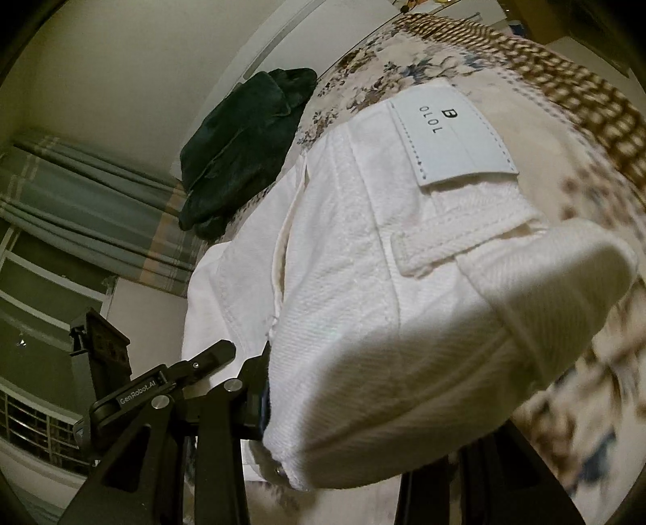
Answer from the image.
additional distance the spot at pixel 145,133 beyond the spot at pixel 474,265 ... 1110 millimeters.
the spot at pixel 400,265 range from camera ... 69 millimeters.
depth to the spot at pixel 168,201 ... 1521 millimeters.
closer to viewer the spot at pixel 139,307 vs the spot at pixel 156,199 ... The spot at pixel 139,307.
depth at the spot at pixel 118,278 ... 1163 millimeters.
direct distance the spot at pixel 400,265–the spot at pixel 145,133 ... 1879 millimeters.
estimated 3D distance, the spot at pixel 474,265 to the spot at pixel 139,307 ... 1635 millimeters.
